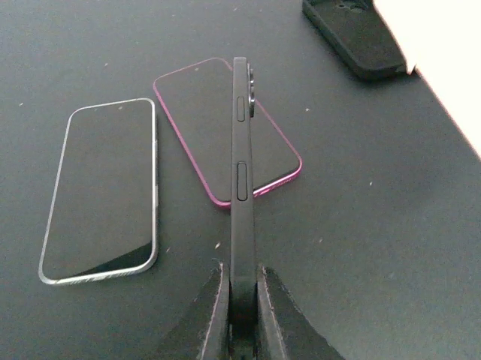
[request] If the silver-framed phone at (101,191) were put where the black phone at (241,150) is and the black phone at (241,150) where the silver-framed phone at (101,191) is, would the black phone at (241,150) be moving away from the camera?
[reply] yes
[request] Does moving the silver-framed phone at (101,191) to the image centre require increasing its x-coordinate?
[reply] yes
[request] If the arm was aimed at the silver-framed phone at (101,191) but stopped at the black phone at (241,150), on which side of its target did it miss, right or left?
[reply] right
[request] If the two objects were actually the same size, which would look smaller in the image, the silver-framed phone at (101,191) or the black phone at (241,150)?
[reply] the silver-framed phone
